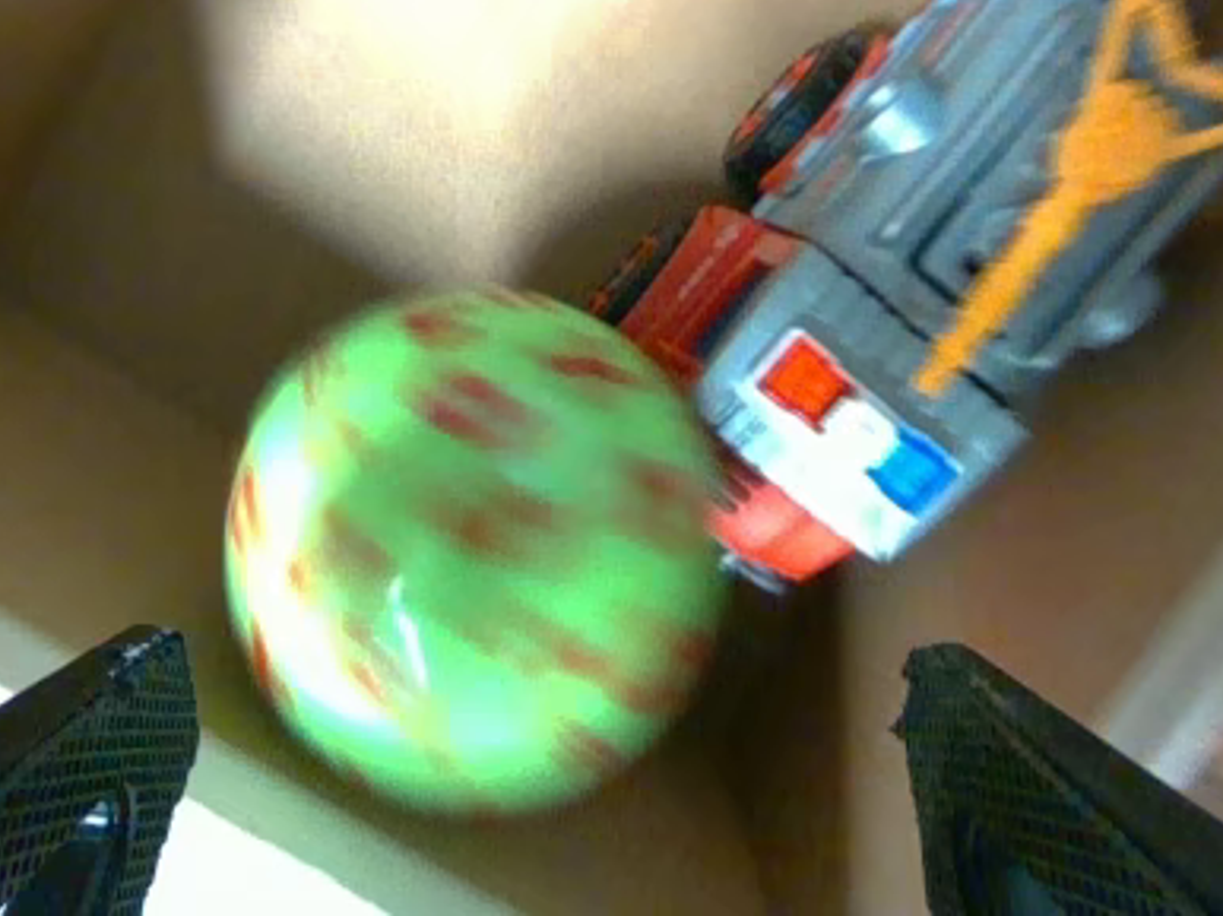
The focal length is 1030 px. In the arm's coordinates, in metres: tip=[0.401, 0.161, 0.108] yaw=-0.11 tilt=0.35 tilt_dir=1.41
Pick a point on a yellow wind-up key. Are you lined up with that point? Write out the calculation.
Yellow wind-up key: pixel (1116, 144)
Going straight down, the gripper lands at: (537, 610)
Offset right in the picture ~ 0.072 m
Offset up in the picture ~ 0.057 m
Picture right, in the arm's axes = (cos(yaw), sin(yaw)) = (cos(-0.11), sin(-0.11)) = (0.994, -0.110)
Picture up, in the arm's axes = (-sin(yaw), cos(yaw)) = (0.110, 0.994)
Move = offset right * picture right + offset up * picture up = 0.072 * (0.994, -0.110) + 0.057 * (0.110, 0.994) = (0.078, 0.049) m
New position = tip + move = (0.401, 0.161) + (0.078, 0.049) = (0.479, 0.210) m
Distance to move = sqrt(0.078**2 + 0.049**2) = 0.092 m
Lined up (within 0.02 m)? 0.092 >= 0.02, so no
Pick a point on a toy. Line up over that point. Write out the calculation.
Toy: pixel (977, 156)
Going straight down, the gripper lands at: (537, 610)
Offset right in the picture ~ 0.058 m
Offset up in the picture ~ 0.056 m
Picture right, in the arm's axes = (cos(yaw), sin(yaw)) = (cos(-0.11), sin(-0.11)) = (0.994, -0.110)
Picture up, in the arm's axes = (-sin(yaw), cos(yaw)) = (0.110, 0.994)
Move = offset right * picture right + offset up * picture up = 0.058 * (0.994, -0.110) + 0.056 * (0.110, 0.994) = (0.064, 0.049) m
New position = tip + move = (0.401, 0.161) + (0.064, 0.049) = (0.465, 0.210) m
Distance to move = sqrt(0.064**2 + 0.049**2) = 0.081 m
Lined up already (within 0.02 m)? 0.081 >= 0.02, so no
